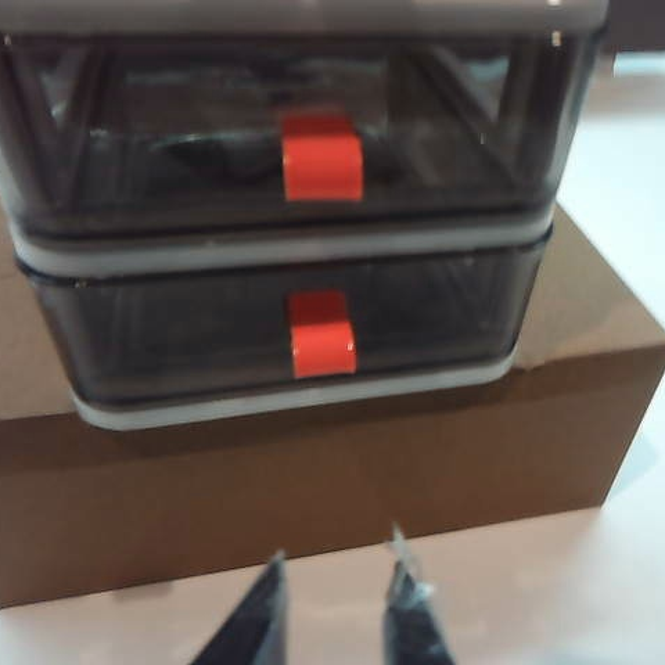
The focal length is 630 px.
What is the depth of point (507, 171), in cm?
16.2
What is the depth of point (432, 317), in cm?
18.6
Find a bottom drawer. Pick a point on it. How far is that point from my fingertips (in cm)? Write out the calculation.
Where the fingertips would meet: pixel (339, 586), depth ≈ 9.5 cm
Bottom drawer: pixel (184, 338), depth ≈ 16.7 cm
Forward = object depth − fingertip depth = 16.7 − 9.5 = 7.2 cm
Right of the fingertips ≈ -4.8 cm
Down from the fingertips ≈ -3.7 cm
Straight-line distance = √(forward² + right² + down²) = √(7.2² + (-4.8)² + (-3.7)²) = 9.4 cm
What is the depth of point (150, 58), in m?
0.125
